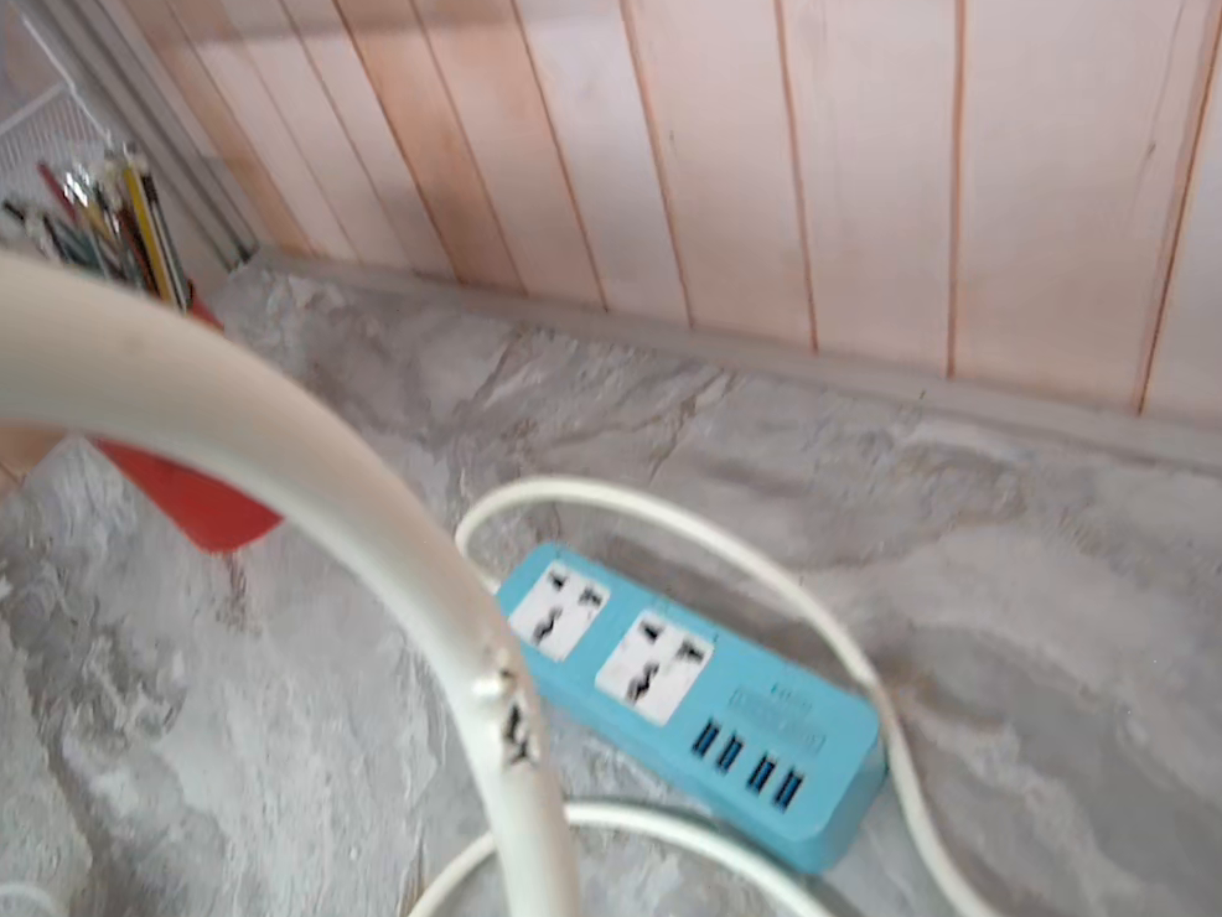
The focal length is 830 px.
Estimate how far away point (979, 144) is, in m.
0.327
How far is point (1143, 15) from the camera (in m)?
0.266
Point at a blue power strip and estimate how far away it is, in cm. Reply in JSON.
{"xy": [756, 735], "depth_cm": 28.1}
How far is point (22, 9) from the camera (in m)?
0.578
